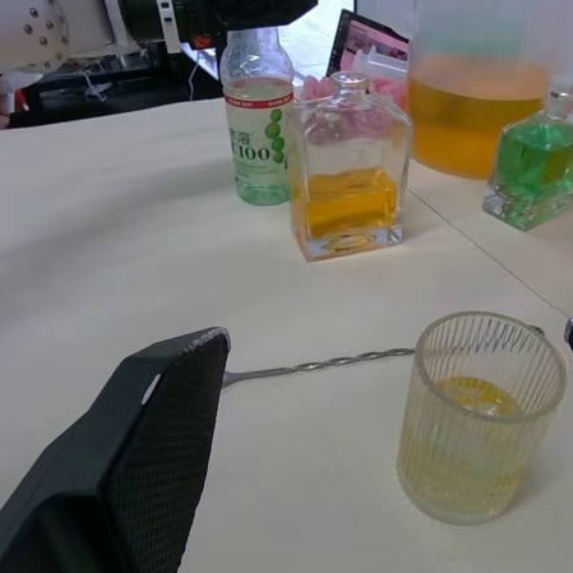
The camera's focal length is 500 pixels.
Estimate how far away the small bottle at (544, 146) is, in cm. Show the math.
True size ≈ 13.6 cm
Edges: (514, 225), (569, 81)
Apparent size = √((569 − 514)² + (225 − 81)²) = 154 px
Depth = focal length × true size ÷ apparent size = 500 × 13.6 ÷ 154 = 44.2 cm
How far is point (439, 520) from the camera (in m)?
0.268
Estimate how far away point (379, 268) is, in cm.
43.3
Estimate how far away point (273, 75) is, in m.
0.430
